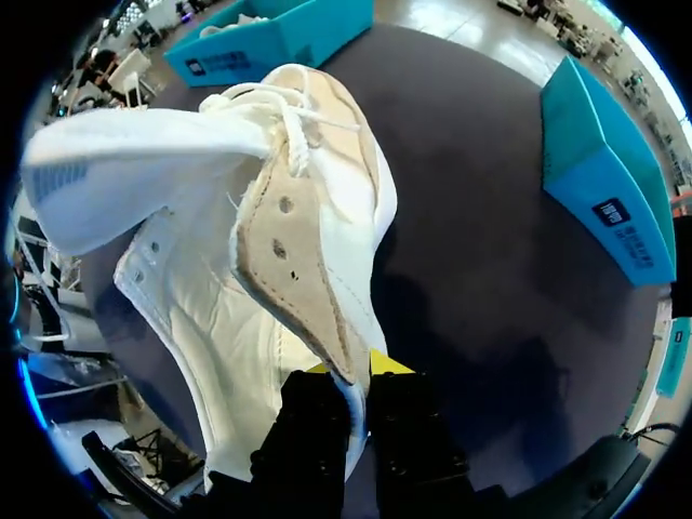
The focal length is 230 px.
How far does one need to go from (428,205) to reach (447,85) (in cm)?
23.6

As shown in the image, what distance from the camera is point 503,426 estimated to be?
0.205 meters

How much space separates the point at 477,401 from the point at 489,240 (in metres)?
0.197

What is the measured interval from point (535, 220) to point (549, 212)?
3.8 centimetres

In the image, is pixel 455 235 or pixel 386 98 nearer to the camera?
pixel 455 235

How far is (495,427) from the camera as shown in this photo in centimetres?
20.6

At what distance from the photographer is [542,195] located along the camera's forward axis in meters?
0.239

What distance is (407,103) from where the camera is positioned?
0.862 ft

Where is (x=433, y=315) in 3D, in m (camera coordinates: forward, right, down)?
(0.231, 0.077, 0.053)

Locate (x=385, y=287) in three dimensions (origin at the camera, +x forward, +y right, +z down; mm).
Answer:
(236, 25, 22)

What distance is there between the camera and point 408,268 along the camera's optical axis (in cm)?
23.7

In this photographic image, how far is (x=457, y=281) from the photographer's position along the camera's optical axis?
0.233 metres

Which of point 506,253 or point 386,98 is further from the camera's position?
point 386,98

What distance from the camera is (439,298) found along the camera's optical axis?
23.2cm

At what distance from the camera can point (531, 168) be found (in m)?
0.244

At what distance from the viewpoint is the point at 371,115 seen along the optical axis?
0.262m

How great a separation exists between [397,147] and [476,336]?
244mm

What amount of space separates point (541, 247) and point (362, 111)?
0.304m

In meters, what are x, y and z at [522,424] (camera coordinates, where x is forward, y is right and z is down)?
(0.202, 0.231, 0.226)

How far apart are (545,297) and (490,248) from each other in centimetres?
11.1
